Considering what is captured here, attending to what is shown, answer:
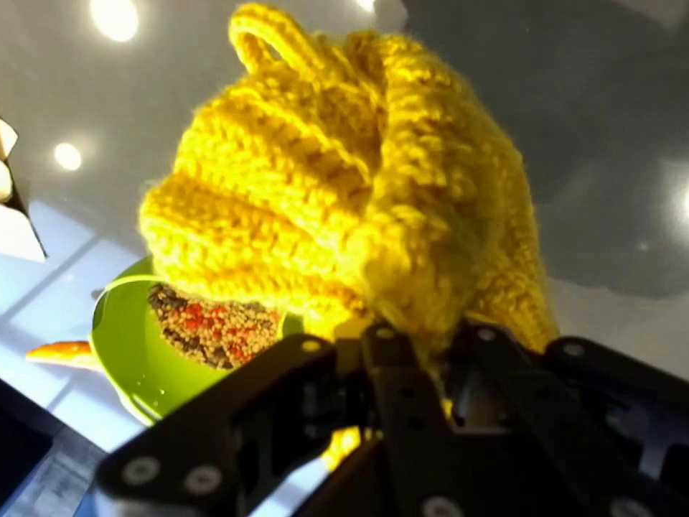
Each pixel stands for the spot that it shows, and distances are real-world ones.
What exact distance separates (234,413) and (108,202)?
0.370 m

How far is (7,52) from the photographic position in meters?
0.358

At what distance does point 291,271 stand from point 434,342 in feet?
0.152

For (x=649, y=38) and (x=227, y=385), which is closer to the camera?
(x=227, y=385)

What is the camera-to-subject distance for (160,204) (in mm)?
154

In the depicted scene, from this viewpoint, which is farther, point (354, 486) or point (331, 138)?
point (331, 138)

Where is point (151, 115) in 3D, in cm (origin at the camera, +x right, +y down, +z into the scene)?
(-13.2, -9.8, 35.3)

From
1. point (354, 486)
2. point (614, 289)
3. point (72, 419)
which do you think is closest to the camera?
point (354, 486)

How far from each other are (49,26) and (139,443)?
1.143 feet

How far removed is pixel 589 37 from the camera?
0.254 meters

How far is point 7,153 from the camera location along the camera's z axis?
1.365 feet

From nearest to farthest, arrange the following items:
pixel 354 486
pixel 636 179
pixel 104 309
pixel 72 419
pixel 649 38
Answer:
pixel 354 486 < pixel 649 38 < pixel 636 179 < pixel 104 309 < pixel 72 419

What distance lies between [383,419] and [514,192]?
0.326ft

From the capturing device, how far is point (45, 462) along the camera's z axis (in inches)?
94.58

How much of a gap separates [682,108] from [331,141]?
7.91 inches

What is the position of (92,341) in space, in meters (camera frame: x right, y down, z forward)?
(-0.185, 0.061, 0.377)

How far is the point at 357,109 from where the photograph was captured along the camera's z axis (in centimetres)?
15.7

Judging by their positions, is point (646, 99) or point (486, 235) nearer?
point (486, 235)

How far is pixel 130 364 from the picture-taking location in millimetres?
413

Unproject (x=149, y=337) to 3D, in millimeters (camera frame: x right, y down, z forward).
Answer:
(-161, 66, 427)

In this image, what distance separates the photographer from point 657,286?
317 mm

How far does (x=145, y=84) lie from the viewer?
1.115 ft

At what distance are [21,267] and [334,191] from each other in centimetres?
48.1
